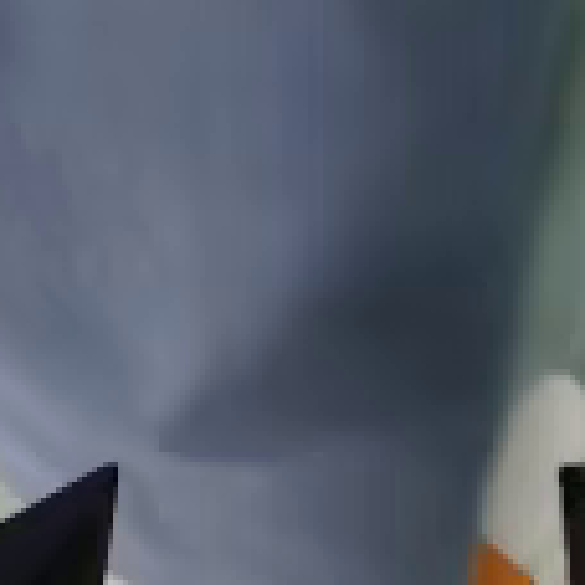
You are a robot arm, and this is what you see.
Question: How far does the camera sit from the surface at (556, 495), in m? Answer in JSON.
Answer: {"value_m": 0.202}

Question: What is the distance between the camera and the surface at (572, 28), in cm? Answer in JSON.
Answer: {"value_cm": 15.9}

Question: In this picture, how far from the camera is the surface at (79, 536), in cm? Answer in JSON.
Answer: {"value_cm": 17.2}

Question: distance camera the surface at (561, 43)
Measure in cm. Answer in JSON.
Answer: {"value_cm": 16.1}

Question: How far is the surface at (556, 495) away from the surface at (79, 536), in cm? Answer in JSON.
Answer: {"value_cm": 8.2}

